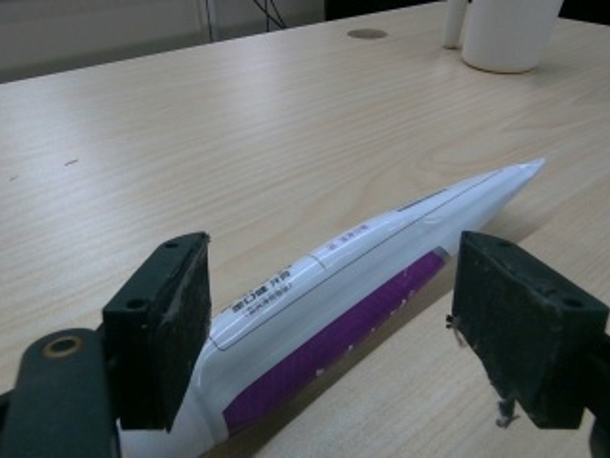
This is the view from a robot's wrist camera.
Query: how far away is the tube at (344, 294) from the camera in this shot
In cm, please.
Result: 13.9 centimeters
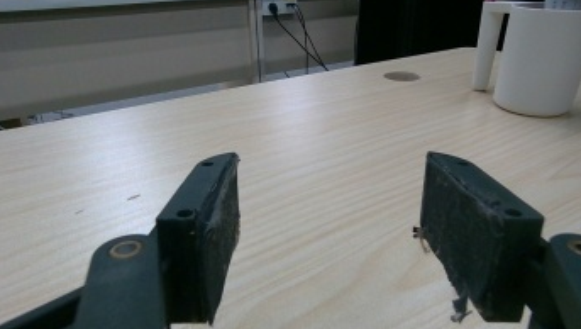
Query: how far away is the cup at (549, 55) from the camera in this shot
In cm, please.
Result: 31.3 centimeters
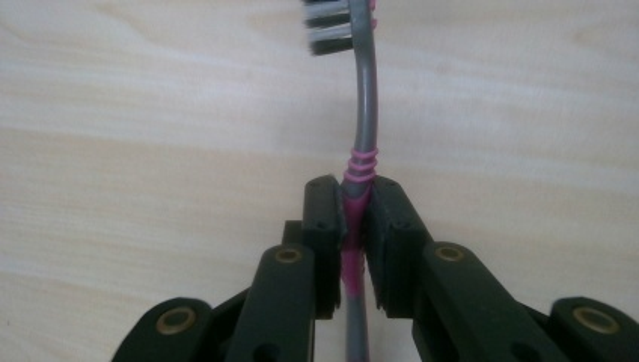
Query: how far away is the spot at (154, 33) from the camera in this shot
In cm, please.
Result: 17.1 centimeters
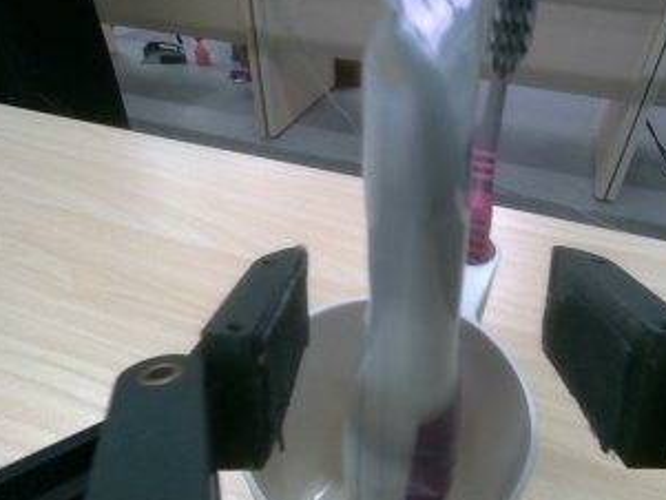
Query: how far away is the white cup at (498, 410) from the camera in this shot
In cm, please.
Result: 13.6 centimeters
